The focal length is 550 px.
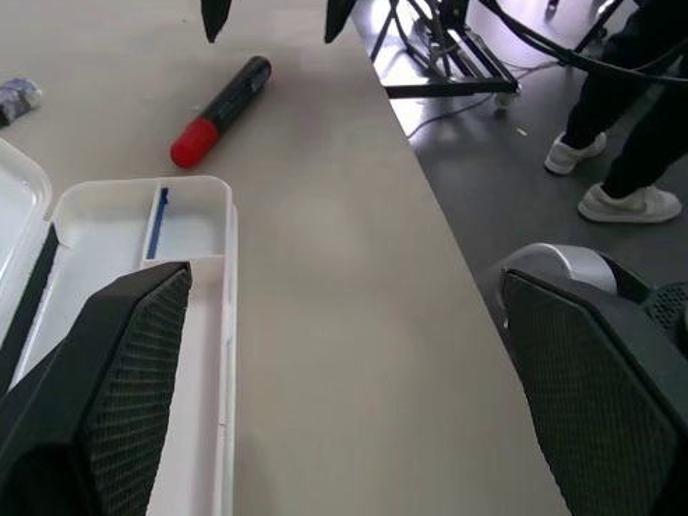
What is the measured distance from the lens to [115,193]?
0.888 feet

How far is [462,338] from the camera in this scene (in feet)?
0.762

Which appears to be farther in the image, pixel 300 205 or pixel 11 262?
pixel 300 205

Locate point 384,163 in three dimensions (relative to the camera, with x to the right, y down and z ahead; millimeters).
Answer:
(23, -56, 329)

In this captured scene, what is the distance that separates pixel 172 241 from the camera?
0.260 meters

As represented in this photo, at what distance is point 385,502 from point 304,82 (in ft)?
0.987

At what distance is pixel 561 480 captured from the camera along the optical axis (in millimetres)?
82

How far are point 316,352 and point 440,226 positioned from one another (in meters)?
0.106

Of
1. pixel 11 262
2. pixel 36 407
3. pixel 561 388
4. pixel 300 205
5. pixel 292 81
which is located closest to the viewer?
pixel 36 407

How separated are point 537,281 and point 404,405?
0.121 meters

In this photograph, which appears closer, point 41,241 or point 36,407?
point 36,407

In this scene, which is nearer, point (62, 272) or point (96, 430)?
point (96, 430)

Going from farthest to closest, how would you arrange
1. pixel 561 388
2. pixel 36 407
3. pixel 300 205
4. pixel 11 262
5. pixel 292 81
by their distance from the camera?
pixel 292 81 → pixel 300 205 → pixel 11 262 → pixel 561 388 → pixel 36 407

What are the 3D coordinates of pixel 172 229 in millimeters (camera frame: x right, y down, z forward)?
(-85, -14, 267)

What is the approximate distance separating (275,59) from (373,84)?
0.080 m

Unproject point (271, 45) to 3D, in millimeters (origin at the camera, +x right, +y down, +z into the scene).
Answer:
(-58, -169, 430)

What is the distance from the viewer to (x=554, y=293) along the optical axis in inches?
3.42

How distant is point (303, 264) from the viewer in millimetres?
262

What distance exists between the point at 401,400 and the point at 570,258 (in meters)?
0.266

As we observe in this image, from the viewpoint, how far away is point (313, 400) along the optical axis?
0.668 feet

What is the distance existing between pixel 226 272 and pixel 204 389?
0.051m

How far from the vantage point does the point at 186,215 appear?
0.276 meters

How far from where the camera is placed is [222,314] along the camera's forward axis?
0.205 metres
